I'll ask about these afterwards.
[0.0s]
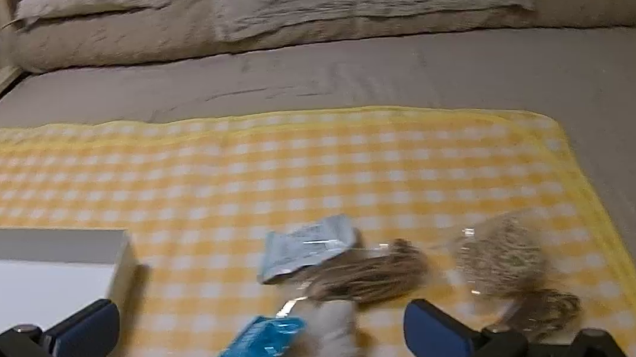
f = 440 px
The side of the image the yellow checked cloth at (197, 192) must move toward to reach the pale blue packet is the right.
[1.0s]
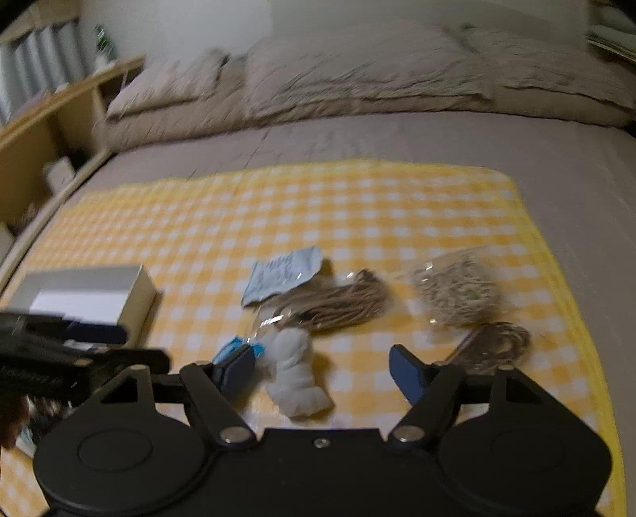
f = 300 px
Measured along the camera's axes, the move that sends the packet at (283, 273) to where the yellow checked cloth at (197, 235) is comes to 15.2 cm to the left, 5.9 cm up and 11.7 cm forward.
